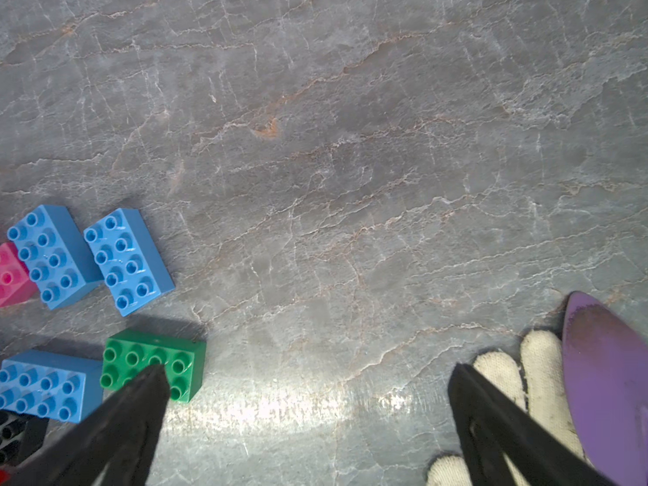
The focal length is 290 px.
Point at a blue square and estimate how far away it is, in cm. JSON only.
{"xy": [127, 258], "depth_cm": 20.3}
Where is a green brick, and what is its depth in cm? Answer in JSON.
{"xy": [133, 350], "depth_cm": 19.7}
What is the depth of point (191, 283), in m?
0.217
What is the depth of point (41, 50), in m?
0.232
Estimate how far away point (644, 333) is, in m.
0.193
